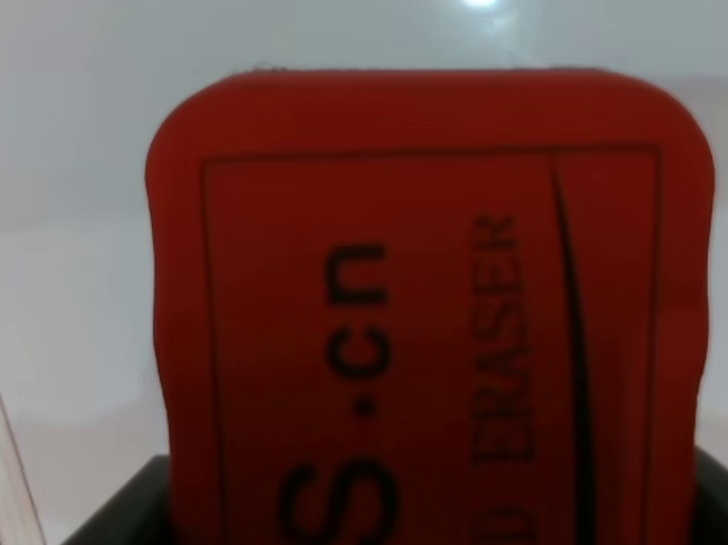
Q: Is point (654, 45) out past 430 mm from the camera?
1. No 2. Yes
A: 1
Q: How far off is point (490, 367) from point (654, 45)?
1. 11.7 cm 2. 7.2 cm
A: 1
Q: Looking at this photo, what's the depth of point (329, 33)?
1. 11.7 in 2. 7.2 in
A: 2
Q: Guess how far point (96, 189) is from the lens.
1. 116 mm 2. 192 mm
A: 2
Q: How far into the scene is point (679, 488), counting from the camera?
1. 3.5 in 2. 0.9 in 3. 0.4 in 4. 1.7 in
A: 1
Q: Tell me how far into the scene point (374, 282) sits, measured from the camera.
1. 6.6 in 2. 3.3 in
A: 2
